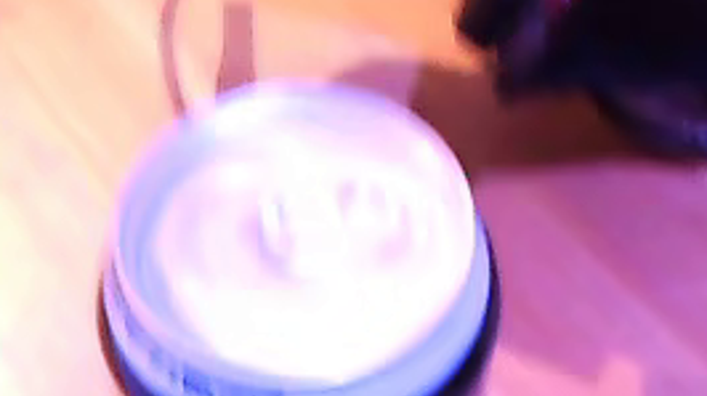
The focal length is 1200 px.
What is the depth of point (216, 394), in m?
0.171
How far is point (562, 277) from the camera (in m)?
0.310
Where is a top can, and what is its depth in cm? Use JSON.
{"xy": [299, 272], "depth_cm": 17.7}
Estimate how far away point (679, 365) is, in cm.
29.7
